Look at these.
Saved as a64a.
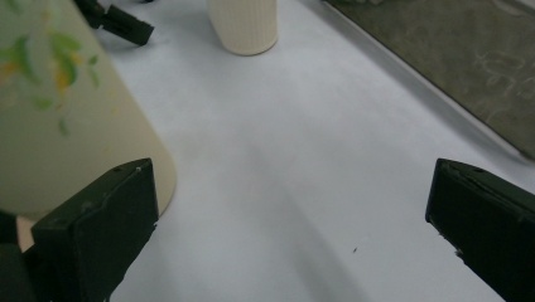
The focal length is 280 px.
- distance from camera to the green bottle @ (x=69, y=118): 9.9 centimetres
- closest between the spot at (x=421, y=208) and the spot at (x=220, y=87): the spot at (x=421, y=208)
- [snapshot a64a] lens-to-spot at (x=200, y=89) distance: 23.8 centimetres
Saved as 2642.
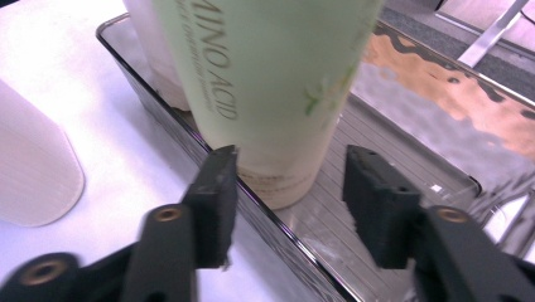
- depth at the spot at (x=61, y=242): 19.1 centimetres
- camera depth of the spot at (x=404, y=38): 18.3 centimetres
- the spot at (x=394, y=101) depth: 22.4 centimetres
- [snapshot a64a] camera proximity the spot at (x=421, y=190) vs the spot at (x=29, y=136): the spot at (x=29, y=136)
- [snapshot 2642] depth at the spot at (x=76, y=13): 31.6 centimetres
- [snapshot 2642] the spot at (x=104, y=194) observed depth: 20.8 centimetres
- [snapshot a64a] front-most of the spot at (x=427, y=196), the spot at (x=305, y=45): the spot at (x=427, y=196)
